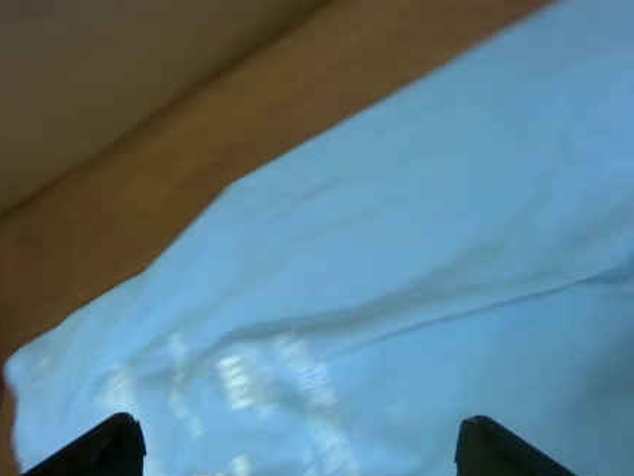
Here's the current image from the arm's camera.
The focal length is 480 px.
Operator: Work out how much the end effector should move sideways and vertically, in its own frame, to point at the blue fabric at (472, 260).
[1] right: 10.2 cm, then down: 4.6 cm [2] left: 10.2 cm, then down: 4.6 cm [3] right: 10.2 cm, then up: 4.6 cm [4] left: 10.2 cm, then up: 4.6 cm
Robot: 1
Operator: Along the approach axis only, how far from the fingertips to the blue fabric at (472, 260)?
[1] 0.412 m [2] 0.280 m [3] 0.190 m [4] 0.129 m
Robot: 3
